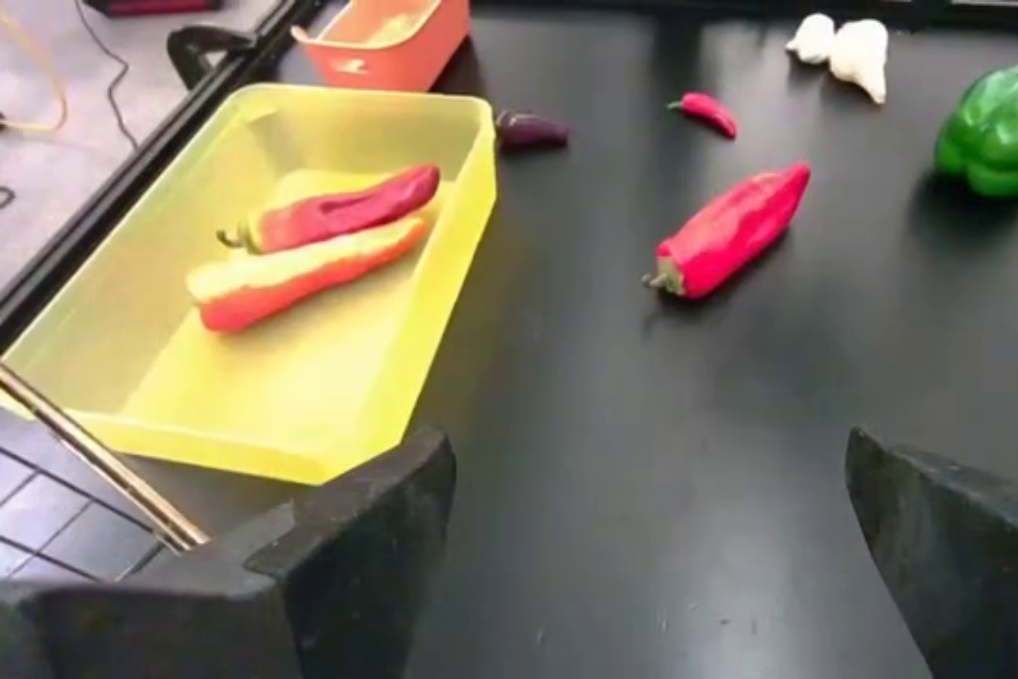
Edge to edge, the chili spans 1.8 in.
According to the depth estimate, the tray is 13.0 in from the camera.
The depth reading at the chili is 14.5 in.
